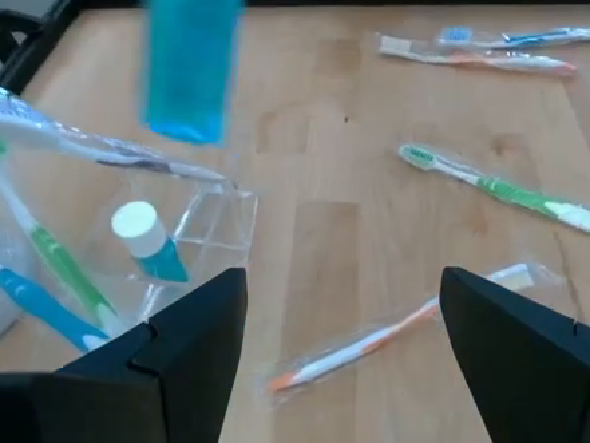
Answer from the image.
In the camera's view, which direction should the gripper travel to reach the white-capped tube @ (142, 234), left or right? Left.
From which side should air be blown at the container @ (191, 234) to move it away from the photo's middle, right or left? Right.
